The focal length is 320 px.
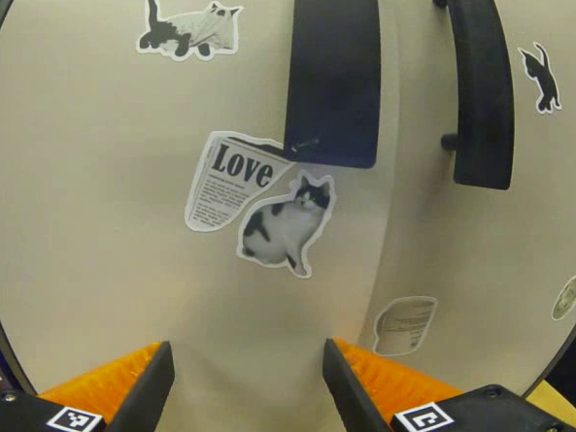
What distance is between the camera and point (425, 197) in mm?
141

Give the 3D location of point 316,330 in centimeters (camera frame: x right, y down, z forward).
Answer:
(1.6, 6.9, 15.4)

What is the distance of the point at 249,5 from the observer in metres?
0.117

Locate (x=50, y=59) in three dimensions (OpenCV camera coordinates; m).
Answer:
(-0.129, -0.099, 0.113)

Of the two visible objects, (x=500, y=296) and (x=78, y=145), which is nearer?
(x=78, y=145)

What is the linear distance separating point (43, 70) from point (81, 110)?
0.046 metres

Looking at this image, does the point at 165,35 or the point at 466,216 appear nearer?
the point at 165,35

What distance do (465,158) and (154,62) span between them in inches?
5.76

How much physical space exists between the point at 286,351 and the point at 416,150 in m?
0.135

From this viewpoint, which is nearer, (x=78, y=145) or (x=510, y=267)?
(x=78, y=145)

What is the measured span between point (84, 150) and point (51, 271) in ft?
0.273

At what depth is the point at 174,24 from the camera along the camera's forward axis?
0.117 metres

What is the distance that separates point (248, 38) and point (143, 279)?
0.144 meters

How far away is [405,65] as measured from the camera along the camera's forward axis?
12.7 cm

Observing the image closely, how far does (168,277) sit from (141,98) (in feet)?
0.328

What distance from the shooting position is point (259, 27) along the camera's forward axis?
0.394ft

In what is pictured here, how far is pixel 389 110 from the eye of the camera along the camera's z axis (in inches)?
5.18

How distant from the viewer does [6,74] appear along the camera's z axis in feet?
0.365

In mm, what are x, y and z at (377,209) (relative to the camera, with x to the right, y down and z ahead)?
(42, -3, 141)

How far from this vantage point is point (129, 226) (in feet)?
0.448

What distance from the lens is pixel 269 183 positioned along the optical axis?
13.6cm
